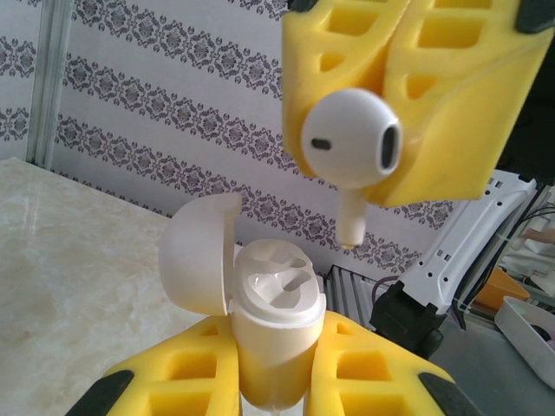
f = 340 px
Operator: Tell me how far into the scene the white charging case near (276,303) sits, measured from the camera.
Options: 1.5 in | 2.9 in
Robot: 2.9 in
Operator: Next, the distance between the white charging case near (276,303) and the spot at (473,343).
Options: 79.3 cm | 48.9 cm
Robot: 79.3 cm
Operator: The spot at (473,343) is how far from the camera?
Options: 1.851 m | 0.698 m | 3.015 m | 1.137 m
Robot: 0.698 m
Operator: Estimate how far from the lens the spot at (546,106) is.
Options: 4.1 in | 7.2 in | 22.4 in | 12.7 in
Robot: 4.1 in
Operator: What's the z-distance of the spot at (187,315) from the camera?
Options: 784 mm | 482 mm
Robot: 482 mm
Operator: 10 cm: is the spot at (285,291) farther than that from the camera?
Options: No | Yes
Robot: No
